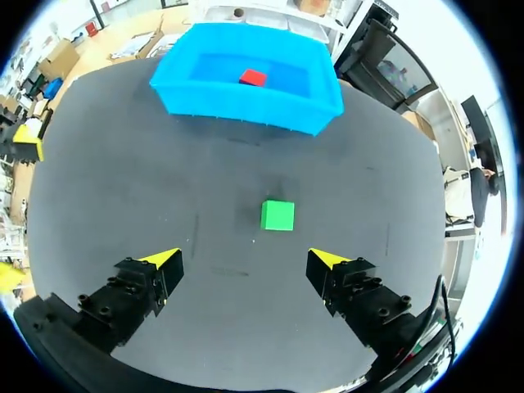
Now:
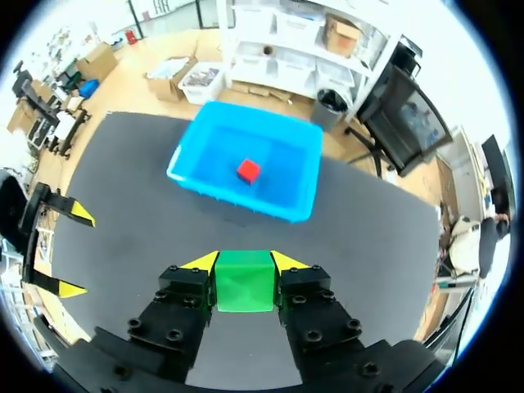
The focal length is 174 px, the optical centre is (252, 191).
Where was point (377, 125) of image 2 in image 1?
[357, 75]
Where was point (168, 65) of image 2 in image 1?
[132, 42]
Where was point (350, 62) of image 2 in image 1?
[324, 20]
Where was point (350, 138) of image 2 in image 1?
hidden
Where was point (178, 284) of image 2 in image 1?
on the gripper
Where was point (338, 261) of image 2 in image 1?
[370, 181]
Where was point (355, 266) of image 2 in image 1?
[386, 188]
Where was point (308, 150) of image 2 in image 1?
[310, 68]
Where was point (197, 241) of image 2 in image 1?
[195, 173]
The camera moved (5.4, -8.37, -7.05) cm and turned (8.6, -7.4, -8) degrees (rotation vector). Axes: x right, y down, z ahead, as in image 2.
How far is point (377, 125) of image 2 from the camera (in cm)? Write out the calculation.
Match in image 1: (357, 75)
Lens distortion: too large to triangulate
Estimated depth ~ 78.0 cm
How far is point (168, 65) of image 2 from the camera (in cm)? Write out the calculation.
Match in image 1: (132, 42)
Lens distortion: too large to triangulate
Estimated depth ~ 108.4 cm
